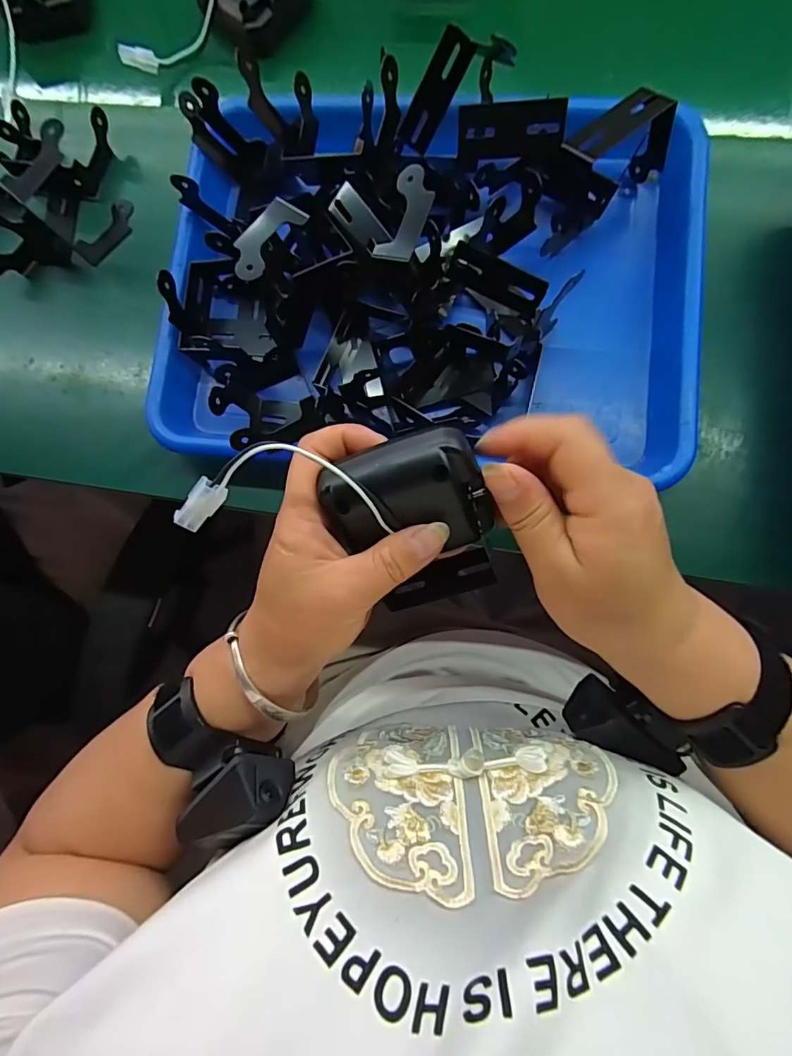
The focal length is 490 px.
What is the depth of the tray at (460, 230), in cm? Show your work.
Opposite edges: (155, 280), (701, 276)
Real size ~ 33.0 cm
Apparent size = sqrt((701 - 155)**2 + (280 - 276)**2) = 546 px
Distance = focal length * real size / apparent size = 490 * 33.0 / 546 = 29.6 cm
